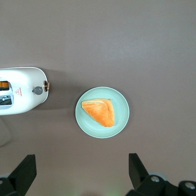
[request] What is the Euclidean distance between the button located at (38, 90) and point (182, 74)? Don't use digits.
[reply] five hundred three millimetres
[request] Taking depth into account, what's the distance between point (139, 11) and point (169, 137)? Don't use digits.
[reply] four hundred eighty-four millimetres
[request] Does the button located at (38, 90) lie farther from the camera than point (139, 11)? (yes/no)
[reply] no
[request] Estimate depth: point (169, 137). Don't use digits.
[reply] six hundred thirty-three millimetres
[request] How far off is point (38, 49) from whoever took this picture? Don't use digits.
[reply] five hundred sixty millimetres
[request] I want to know how far point (68, 20) is from the camera. Don't use digits.
[reply] five hundred forty-two millimetres
[request] Checking: how far is point (68, 20) from point (94, 14)? Don't use digits.
[reply] ninety-one millimetres
[request] How much distance separates the camera from point (182, 74)? Don't use digits.
[reply] five hundred eighty-three millimetres
